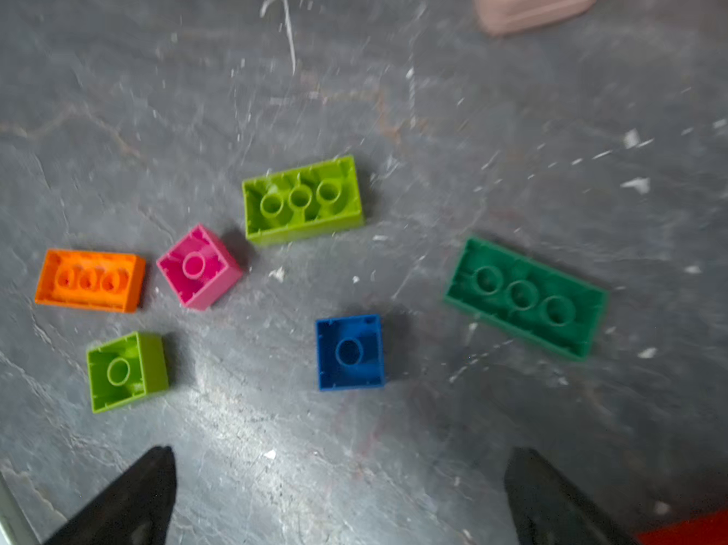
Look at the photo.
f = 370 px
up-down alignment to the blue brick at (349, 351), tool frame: Down 4 centimeters.
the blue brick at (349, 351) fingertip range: 10 centimeters.
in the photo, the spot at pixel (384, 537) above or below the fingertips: Below.
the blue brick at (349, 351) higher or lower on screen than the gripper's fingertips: Higher.
